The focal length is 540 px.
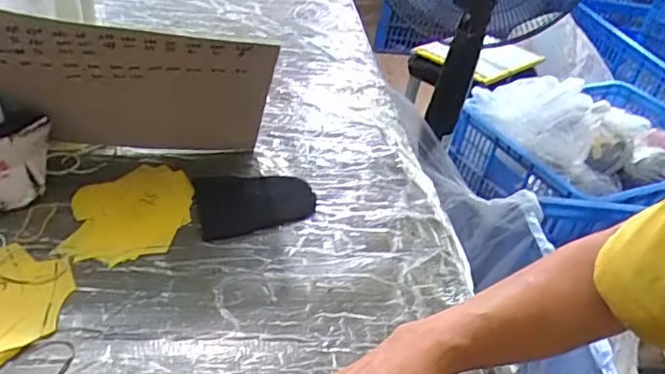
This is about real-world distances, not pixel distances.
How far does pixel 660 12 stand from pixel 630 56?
1.139ft

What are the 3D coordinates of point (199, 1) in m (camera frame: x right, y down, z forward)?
(-0.257, -0.359, 1.037)

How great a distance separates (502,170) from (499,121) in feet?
0.350

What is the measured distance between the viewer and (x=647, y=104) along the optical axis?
1457 millimetres

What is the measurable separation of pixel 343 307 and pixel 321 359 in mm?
58

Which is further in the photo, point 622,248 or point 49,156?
point 49,156

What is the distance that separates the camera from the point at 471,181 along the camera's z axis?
1.237 m

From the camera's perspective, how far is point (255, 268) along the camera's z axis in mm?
495

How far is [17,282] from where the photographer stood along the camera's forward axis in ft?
1.439

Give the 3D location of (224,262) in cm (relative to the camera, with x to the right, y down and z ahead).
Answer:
(-10.0, 7.0, 49.4)

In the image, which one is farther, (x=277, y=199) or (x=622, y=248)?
(x=277, y=199)

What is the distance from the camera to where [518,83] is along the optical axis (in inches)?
47.23

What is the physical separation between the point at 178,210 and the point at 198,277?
0.092m

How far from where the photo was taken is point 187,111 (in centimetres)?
58.9

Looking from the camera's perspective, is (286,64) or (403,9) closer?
(286,64)

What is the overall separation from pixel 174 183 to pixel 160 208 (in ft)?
0.131

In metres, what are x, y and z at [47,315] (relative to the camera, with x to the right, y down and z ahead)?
(-0.224, 0.101, 0.417)

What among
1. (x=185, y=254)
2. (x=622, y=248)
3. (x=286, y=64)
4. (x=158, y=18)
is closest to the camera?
(x=622, y=248)

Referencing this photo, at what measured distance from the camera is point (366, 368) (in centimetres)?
34.2

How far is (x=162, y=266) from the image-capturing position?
0.480 m

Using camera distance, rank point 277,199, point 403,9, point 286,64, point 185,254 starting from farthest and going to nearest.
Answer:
point 403,9 > point 286,64 > point 277,199 > point 185,254

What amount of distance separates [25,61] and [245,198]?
23.8cm

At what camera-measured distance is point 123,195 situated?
0.538 meters
